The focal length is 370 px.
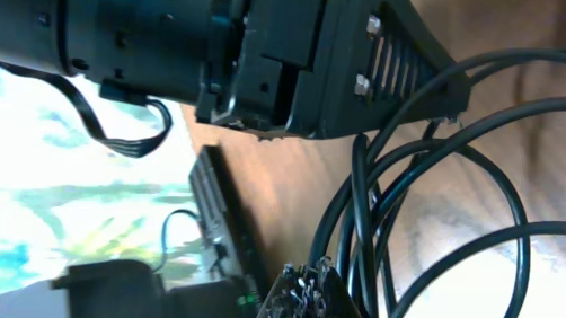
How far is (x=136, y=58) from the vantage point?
124 millimetres

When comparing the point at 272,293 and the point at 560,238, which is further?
the point at 560,238

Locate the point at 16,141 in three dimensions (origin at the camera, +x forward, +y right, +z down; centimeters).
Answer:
(79.1, -56.0, -3.6)

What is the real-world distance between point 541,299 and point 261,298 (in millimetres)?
226

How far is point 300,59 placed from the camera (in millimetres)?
111

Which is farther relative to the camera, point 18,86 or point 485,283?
point 18,86

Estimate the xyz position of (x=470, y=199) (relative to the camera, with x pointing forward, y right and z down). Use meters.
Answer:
(0.202, 0.107, 0.023)

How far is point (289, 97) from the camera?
0.114 meters

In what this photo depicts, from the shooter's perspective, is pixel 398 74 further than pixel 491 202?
No

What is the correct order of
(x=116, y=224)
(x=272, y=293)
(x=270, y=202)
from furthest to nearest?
(x=116, y=224)
(x=270, y=202)
(x=272, y=293)

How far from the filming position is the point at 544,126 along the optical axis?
17.5 cm

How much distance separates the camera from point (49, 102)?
0.756 metres

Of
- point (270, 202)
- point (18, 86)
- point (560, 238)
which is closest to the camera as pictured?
point (560, 238)

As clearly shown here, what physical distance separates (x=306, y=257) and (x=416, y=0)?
0.216m

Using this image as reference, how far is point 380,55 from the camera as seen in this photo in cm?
12.7

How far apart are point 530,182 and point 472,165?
0.102 ft

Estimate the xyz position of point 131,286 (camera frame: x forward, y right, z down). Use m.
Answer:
(0.284, -0.116, 0.099)

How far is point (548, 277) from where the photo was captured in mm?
167

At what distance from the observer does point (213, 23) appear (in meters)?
0.124

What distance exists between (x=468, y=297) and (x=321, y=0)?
0.582ft

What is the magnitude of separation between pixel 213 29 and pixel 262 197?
0.877ft

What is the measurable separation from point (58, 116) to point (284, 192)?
2.144ft

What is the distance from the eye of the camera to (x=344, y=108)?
114mm
